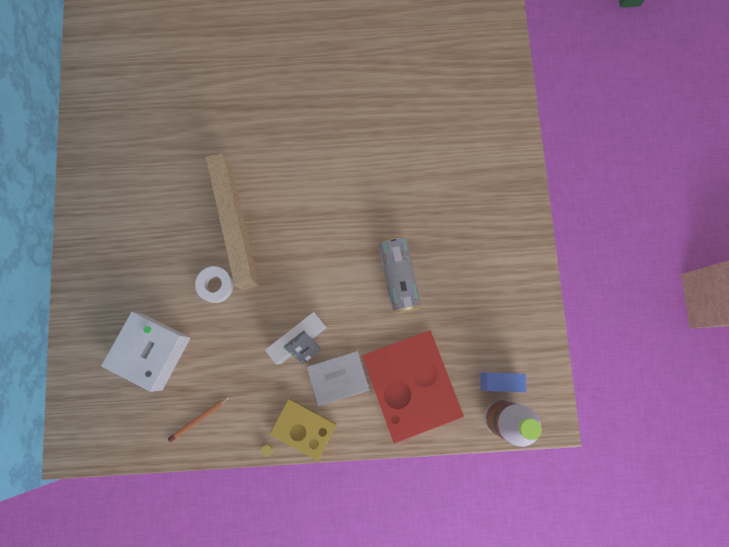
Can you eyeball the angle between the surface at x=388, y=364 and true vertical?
90°
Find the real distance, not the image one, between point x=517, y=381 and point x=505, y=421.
10 cm
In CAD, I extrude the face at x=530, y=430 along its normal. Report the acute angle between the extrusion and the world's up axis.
0°
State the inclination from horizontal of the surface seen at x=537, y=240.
0°
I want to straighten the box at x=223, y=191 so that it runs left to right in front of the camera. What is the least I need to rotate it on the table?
75°
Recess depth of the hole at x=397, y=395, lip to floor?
1 cm
